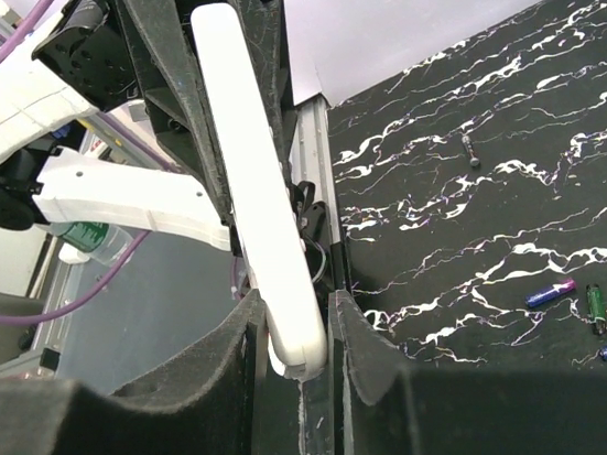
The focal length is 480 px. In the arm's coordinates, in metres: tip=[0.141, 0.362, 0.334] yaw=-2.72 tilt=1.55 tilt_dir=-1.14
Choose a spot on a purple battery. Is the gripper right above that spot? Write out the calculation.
Purple battery: at (548, 293)
Going straight down, the gripper lands at: (298, 299)
Gap right in the image ≈ 0.076 m
Gap up in the image ≈ 0.147 m
Image right, in the arm's axes = (cos(yaw), sin(yaw)) = (cos(-2.72), sin(-2.72)) = (-0.912, -0.409)
Image up, in the arm's axes = (-sin(yaw), cos(yaw)) = (0.409, -0.912)
Move = gap right · image right + gap up · image up = 0.076 · (-0.912, -0.409) + 0.147 · (0.409, -0.912) = (-0.009, -0.165) m
New position = tip + move = (0.141, 0.362) + (-0.009, -0.165) = (0.132, 0.197) m
Distance to move = √((-0.009)² + (-0.165)²) = 0.165 m
Lined up (within 0.02 m)? 0.165 ≥ 0.02, so no
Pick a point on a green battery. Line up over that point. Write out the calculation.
Green battery: at (593, 292)
Going straight down, the gripper lands at: (298, 299)
Gap right in the image ≈ 0.109 m
Gap up in the image ≈ 0.136 m
Image right, in the arm's axes = (cos(yaw), sin(yaw)) = (cos(-2.72), sin(-2.72)) = (-0.912, -0.409)
Image up, in the arm's axes = (-sin(yaw), cos(yaw)) = (0.409, -0.912)
Move = gap right · image right + gap up · image up = 0.109 · (-0.912, -0.409) + 0.136 · (0.409, -0.912) = (-0.044, -0.169) m
New position = tip + move = (0.141, 0.362) + (-0.044, -0.169) = (0.097, 0.193) m
Distance to move = √((-0.044)² + (-0.169)²) = 0.175 m
Lined up already (within 0.02 m)? 0.175 ≥ 0.02, so no
